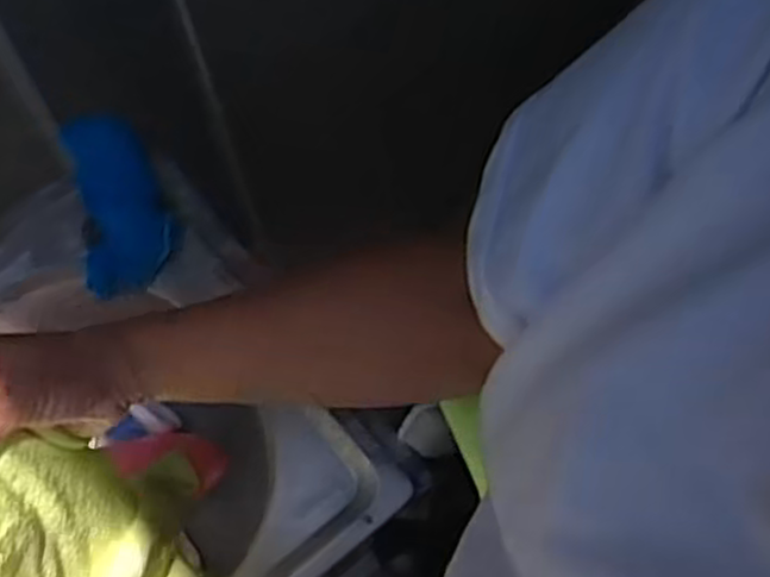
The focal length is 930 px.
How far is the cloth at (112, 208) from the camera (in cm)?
66.3
